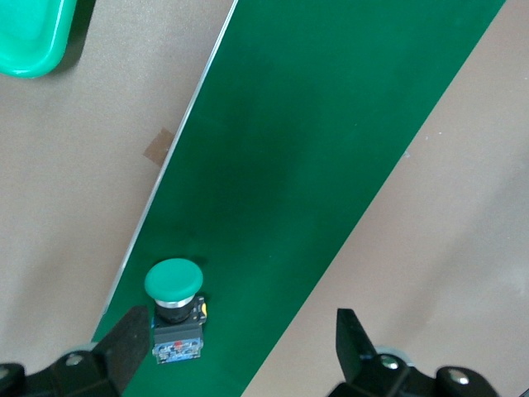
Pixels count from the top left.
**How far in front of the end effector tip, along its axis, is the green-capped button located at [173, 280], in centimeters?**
~5.2 cm.

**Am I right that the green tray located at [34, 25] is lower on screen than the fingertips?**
No.

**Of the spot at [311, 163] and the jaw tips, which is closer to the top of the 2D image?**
The spot at [311, 163].

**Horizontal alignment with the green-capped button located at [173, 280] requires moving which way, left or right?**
Left.

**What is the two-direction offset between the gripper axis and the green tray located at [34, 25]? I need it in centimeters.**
Left by 14.4 cm and up by 17.0 cm.

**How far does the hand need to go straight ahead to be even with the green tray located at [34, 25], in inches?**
~2.7 in.

